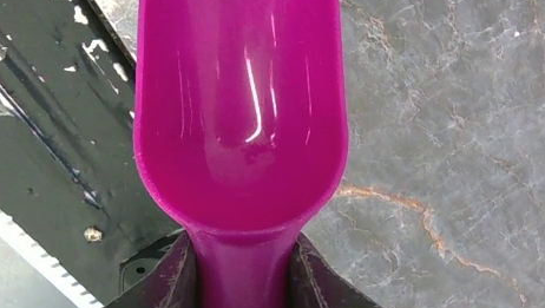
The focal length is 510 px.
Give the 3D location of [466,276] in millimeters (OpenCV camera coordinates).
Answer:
(155, 98, 408)

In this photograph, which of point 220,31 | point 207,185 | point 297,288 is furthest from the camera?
point 220,31

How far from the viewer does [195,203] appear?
0.129 m

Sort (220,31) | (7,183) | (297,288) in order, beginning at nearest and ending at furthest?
(297,288) < (220,31) < (7,183)

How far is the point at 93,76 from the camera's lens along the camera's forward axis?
10.47 inches

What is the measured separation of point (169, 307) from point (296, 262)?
1.44 inches

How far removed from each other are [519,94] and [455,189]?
0.242 feet

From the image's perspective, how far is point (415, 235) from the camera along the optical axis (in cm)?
37.2

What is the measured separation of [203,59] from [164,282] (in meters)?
0.079

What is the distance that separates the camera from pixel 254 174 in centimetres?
14.6

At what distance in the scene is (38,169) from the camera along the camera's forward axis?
11.33 inches

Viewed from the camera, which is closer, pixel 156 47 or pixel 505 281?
pixel 156 47

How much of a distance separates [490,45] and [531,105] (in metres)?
0.056

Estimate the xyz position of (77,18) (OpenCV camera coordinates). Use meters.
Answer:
(-0.096, -0.066, 0.249)

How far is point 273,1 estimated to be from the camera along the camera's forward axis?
0.531ft

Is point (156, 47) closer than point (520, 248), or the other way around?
point (156, 47)

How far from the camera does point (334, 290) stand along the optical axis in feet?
0.322

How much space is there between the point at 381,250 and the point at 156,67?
27.4cm

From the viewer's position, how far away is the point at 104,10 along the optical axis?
25.0 centimetres

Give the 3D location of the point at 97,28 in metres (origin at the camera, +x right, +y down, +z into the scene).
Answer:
(-0.088, -0.062, 0.256)

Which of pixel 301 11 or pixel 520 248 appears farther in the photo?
pixel 520 248

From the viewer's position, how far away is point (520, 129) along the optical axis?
332 millimetres

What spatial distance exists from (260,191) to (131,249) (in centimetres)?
21.8
